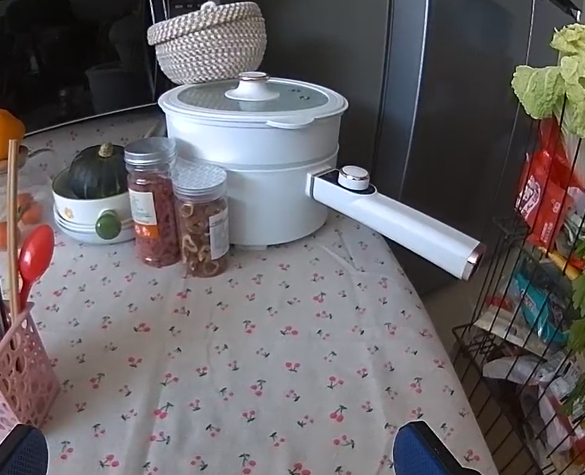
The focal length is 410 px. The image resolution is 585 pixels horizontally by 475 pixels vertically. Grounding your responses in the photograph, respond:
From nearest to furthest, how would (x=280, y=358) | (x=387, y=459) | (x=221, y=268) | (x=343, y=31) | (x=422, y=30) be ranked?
(x=387, y=459)
(x=280, y=358)
(x=221, y=268)
(x=422, y=30)
(x=343, y=31)

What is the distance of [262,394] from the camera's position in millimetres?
339

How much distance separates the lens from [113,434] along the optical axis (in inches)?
11.15

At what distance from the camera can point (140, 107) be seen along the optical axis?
661 millimetres

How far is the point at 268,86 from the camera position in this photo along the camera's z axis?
520mm

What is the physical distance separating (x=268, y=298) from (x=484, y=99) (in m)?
0.588

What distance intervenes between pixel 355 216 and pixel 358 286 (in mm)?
84

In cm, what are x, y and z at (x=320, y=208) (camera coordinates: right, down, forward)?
(3.5, -3.6, 52.6)

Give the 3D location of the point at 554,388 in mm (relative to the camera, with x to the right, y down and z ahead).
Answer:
(301, 149, 374)

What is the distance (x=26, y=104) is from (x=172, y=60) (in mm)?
251

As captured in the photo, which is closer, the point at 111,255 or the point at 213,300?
the point at 213,300

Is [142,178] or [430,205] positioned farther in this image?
[430,205]

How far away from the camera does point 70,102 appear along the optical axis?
58.2 centimetres

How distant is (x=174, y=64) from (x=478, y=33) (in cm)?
50.8

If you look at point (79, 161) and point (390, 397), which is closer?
point (390, 397)

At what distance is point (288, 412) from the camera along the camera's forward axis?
1.065ft

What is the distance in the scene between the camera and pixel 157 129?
28.69 inches

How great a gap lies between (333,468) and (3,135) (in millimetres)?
530

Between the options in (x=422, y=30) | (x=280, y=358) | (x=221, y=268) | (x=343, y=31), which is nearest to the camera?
(x=280, y=358)

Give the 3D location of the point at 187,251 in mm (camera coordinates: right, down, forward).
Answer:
(-118, 15, 457)

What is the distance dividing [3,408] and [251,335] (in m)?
0.241

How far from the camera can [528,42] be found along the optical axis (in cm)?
73.1

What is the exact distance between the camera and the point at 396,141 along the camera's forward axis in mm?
648
